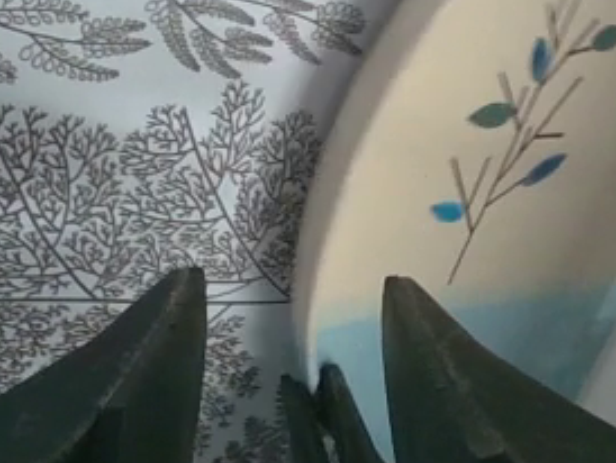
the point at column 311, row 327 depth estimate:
0.200 metres.
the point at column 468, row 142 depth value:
0.209 metres.
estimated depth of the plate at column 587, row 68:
0.219 metres.
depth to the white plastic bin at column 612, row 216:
White plastic bin not visible.
